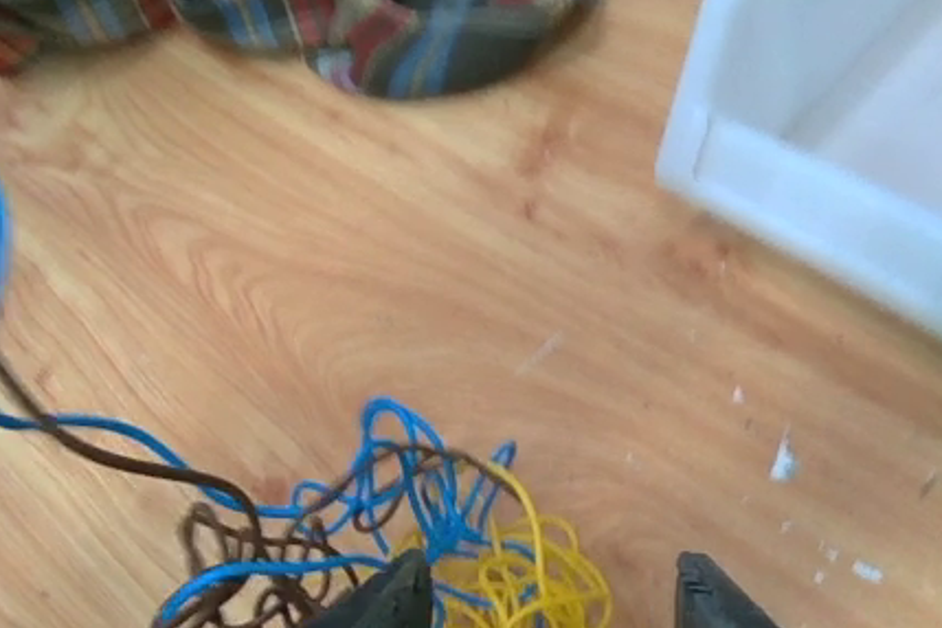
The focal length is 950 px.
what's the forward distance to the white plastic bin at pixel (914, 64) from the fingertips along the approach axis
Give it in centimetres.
25.3 centimetres along the approach axis.
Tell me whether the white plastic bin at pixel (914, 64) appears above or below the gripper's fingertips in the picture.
In the picture, the white plastic bin at pixel (914, 64) is above the gripper's fingertips.
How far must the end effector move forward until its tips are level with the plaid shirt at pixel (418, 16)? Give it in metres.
Roughly 0.317 metres ahead of the tips.
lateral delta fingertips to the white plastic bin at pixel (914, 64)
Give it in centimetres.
Probably 12.3 centimetres to the right.
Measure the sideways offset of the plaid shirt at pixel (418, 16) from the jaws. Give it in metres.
0.069 metres to the left to line up with the plaid shirt at pixel (418, 16).
